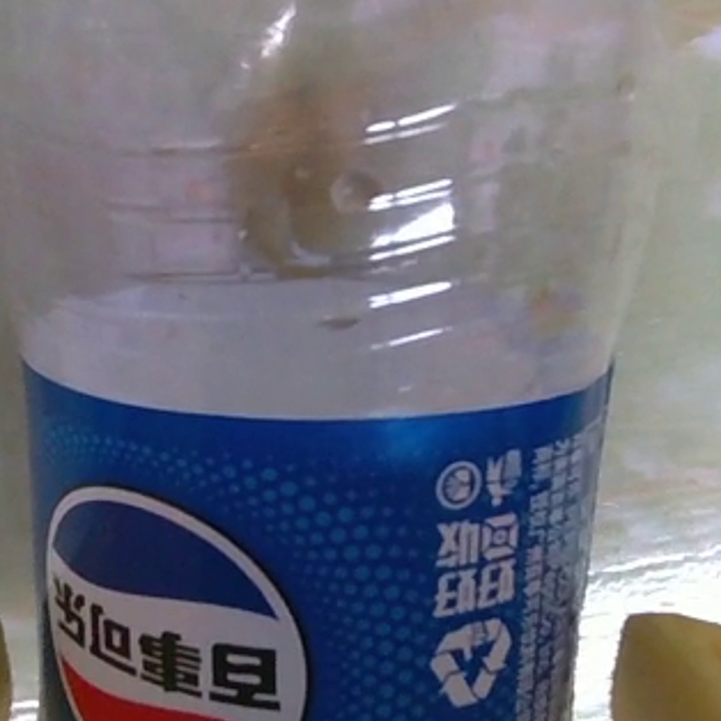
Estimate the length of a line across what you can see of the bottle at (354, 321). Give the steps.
Physical span ~ 8.3 cm
Opposite edges: (17, 321), (621, 321)
Span in pixels = 621 - 17 = 604 px
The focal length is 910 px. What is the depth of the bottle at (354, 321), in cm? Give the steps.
Depth = focal length * physical span / span in pixels = 910 * 8.3 / 604 = 12.5 cm
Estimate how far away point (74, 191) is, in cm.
12.2
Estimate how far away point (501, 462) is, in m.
0.069
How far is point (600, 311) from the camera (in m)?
0.125
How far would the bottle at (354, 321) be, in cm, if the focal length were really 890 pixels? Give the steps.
Depth = focal length * physical span / span in pixels = 890 * 8.3 / 604 = 12.2 cm
